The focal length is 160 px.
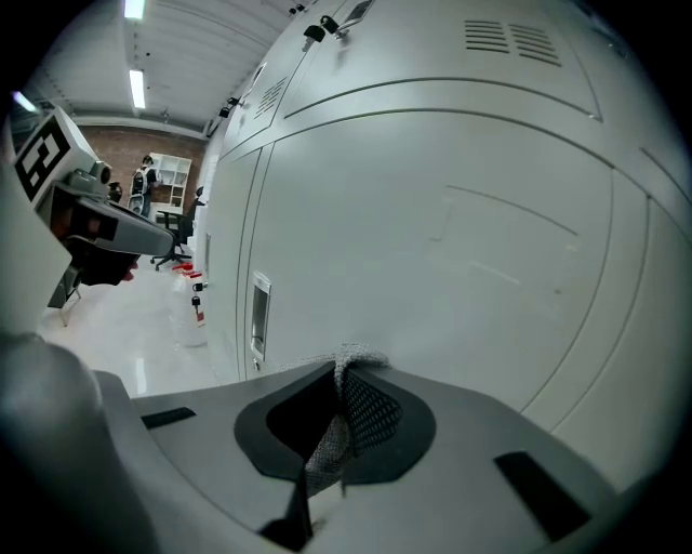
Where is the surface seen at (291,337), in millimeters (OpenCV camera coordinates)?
(-47, 53, 140)

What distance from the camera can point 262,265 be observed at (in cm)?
16.0

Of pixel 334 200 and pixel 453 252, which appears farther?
pixel 334 200

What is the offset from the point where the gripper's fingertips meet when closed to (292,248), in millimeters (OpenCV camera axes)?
(-35, -78, 22)

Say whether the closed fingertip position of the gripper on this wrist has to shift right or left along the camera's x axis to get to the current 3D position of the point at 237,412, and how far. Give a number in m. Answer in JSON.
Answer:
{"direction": "left", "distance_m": 0.032}

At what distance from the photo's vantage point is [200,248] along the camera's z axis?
1.18m

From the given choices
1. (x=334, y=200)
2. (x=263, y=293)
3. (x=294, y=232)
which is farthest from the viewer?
(x=263, y=293)

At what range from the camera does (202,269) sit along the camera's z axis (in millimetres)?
365

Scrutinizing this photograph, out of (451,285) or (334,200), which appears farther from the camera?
(334,200)

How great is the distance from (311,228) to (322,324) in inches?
2.74

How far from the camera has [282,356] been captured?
15.2 centimetres

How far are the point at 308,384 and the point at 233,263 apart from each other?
0.698 ft

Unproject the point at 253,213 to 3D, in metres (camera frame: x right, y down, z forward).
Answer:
(-0.103, -0.075, 0.167)

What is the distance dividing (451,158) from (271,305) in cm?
17.7

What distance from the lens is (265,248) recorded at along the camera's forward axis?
0.504 ft

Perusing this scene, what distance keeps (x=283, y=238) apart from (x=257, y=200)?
0.07 meters

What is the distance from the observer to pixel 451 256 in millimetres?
67

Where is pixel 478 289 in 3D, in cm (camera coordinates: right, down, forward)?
(6.0, 0.5, 6.1)

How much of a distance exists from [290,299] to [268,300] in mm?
37

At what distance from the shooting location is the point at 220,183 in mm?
261

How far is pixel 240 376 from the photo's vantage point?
253 mm

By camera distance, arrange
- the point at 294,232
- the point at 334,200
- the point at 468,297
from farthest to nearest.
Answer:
the point at 294,232, the point at 334,200, the point at 468,297

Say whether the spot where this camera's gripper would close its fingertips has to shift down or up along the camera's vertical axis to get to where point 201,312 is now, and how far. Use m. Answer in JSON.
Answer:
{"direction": "down", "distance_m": 0.150}

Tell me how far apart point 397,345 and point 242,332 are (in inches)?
8.76

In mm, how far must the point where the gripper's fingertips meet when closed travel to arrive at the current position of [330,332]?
16

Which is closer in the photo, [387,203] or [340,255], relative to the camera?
[387,203]

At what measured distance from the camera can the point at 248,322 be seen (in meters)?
0.20
